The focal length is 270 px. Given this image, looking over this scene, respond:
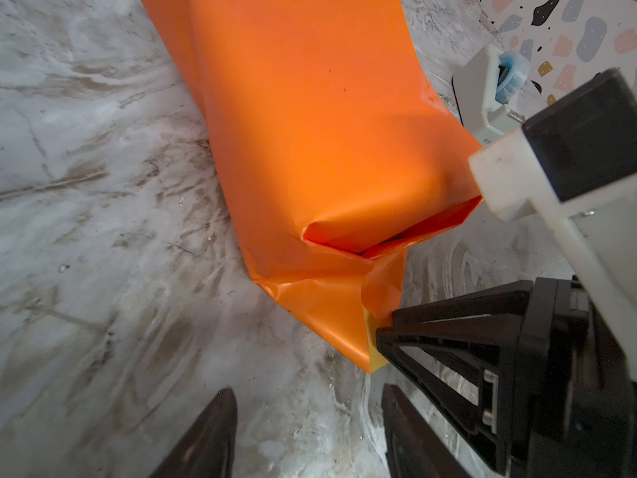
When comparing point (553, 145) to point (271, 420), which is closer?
point (553, 145)

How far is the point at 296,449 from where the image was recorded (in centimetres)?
13.5

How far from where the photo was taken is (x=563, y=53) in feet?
1.69

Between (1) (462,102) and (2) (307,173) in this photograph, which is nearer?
(2) (307,173)

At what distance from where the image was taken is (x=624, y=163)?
8.0 cm

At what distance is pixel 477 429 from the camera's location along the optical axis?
12.6 centimetres

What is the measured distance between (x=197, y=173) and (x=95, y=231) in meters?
0.06

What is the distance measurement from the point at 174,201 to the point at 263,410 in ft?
0.40

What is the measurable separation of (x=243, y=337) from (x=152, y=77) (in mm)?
176

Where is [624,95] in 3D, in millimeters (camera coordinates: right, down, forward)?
(85, -37, 78)

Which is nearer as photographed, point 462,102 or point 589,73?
point 462,102

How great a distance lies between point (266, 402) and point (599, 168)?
0.526ft

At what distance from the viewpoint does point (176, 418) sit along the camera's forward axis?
0.394 feet

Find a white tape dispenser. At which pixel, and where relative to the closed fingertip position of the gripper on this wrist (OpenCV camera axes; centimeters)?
(484, 94), offset (19.2, -20.8, 22.4)

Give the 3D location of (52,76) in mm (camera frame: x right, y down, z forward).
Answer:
(-157, -90, 157)

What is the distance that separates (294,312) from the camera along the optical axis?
0.16 meters

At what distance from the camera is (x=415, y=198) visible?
4.78 inches

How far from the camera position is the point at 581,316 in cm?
12.3
